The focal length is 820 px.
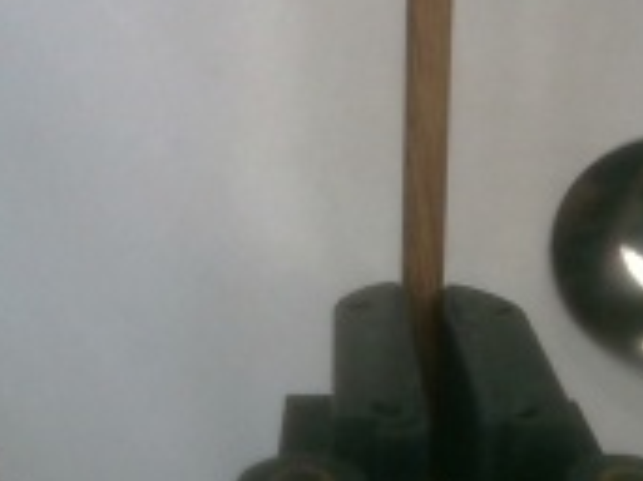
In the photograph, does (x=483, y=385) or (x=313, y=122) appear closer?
(x=483, y=385)

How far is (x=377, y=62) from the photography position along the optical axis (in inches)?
5.56

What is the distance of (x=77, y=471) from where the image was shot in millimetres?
145

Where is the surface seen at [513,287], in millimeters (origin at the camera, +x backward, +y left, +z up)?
(-134, -32, -8)

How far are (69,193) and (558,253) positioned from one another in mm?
86

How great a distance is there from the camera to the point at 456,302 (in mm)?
101

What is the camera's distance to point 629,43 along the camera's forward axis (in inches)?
5.29

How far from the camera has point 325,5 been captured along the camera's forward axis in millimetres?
144

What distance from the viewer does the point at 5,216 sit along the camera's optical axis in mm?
151

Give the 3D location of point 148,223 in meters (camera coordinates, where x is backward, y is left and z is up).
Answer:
(-0.146, 0.030, 0.003)

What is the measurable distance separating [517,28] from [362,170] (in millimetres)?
35

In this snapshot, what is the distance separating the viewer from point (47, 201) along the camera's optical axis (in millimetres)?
150

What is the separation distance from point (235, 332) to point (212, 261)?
13 millimetres

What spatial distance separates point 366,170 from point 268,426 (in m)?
0.047

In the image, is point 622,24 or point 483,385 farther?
point 622,24

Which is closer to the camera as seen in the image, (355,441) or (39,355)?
(355,441)

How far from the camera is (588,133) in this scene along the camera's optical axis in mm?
134

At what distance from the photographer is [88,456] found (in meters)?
0.145

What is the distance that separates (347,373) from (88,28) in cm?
9.5

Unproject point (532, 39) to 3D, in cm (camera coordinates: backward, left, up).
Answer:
(-13.7, -3.5, 3.3)
